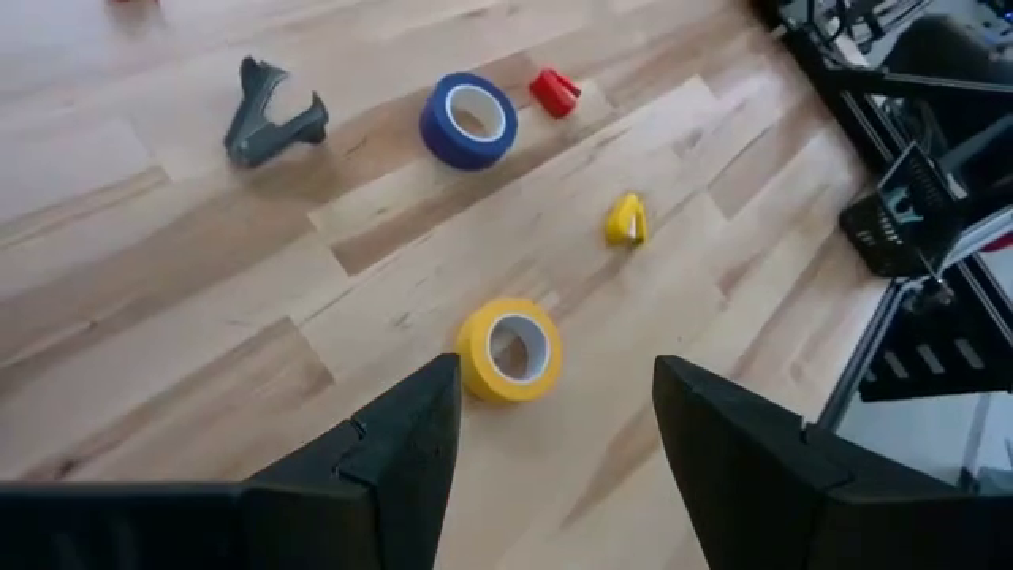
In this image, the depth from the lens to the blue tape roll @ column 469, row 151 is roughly 0.341 m.
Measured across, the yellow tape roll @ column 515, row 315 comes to 0.065 m.
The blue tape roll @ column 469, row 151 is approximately 0.063 m in width.
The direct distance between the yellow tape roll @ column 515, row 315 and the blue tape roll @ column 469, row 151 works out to 0.115 m.
